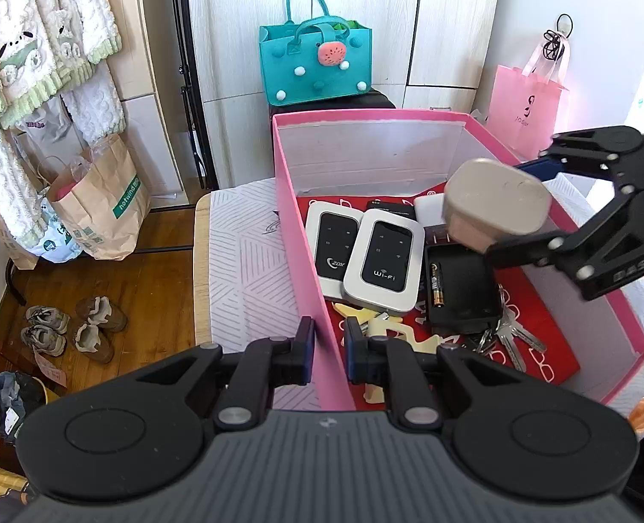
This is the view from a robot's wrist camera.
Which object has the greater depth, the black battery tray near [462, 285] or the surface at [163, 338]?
The surface at [163, 338].
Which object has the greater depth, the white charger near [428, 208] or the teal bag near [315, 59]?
The teal bag.
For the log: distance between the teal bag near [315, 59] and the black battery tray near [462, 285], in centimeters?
Looks like 69.9 centimeters.
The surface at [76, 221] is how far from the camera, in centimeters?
It's about 72.6 centimeters away.
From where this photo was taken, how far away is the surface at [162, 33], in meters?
About 0.774 meters from the camera.
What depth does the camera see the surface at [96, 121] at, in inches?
It's roughly 30.0 inches from the lens.
